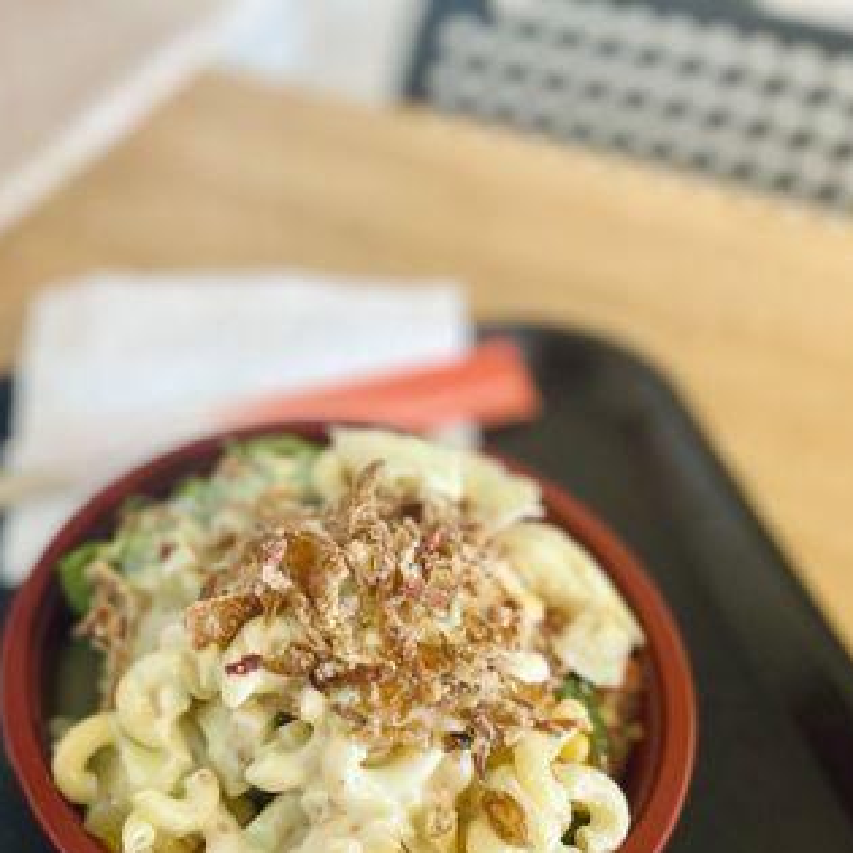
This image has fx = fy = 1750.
For this image, determine the depth of point <827, 691>. [meters] Reply in plain English.
That's 0.465 meters.
how far the bowl of pasta @ <347, 710> from point <245, 754>
[meters] Reply in plain English.
Roughly 0.027 meters.
Say whether point <735, 662> sits closer to the lens than point <521, 672> does. Answer yes or no.
no
How much distance separates the camera from the bowl of pasta, in meters? Reply in plain English.
The bowl of pasta sits about 0.374 meters away.
What's the depth to point <245, 754>, in meters? Reply in plain English.
0.386 meters, roughly.
How far is point <521, 672> located from point <827, 691>, in meters? Reply in plain English.
Roughly 0.122 meters in a straight line.
